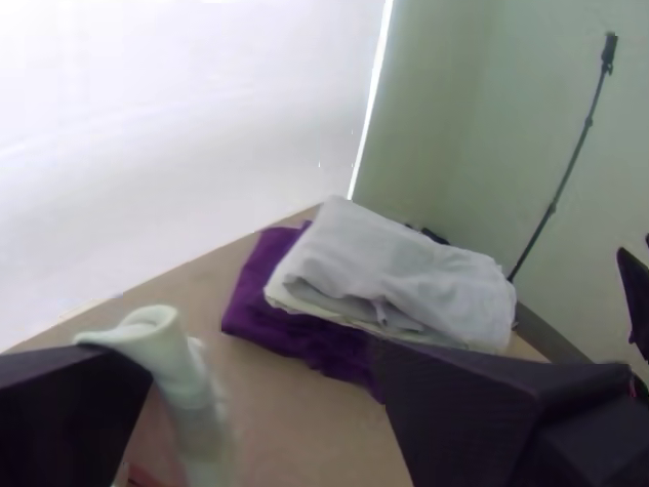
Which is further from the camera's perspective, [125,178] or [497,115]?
[497,115]

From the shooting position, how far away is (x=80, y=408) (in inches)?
2.07

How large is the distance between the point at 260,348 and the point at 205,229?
34.6cm

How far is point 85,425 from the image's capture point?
54mm

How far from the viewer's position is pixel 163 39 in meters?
0.421

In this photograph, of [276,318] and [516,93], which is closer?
[276,318]

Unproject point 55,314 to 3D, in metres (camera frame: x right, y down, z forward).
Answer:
(-0.467, 0.125, 0.482)

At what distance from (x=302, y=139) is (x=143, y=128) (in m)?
0.390

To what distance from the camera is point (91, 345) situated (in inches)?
2.72

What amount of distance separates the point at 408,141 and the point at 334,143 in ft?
1.422

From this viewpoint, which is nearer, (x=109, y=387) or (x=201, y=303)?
(x=109, y=387)

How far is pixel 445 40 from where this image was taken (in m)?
1.042

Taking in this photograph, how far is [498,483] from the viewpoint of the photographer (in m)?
0.051

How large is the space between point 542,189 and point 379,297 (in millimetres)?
1540

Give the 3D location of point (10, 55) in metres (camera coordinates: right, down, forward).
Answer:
(-0.368, -0.243, 0.257)

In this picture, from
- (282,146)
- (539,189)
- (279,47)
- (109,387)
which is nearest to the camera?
(109,387)

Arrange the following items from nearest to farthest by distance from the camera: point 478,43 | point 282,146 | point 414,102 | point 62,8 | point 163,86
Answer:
1. point 62,8
2. point 163,86
3. point 282,146
4. point 414,102
5. point 478,43

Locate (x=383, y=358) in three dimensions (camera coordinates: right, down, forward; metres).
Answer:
(0.018, 0.033, 0.099)

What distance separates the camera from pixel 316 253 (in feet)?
1.312

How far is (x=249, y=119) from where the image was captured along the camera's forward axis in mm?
635

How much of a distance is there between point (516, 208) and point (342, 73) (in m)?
1.274

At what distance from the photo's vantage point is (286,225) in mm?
653

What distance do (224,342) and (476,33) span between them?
149.2cm
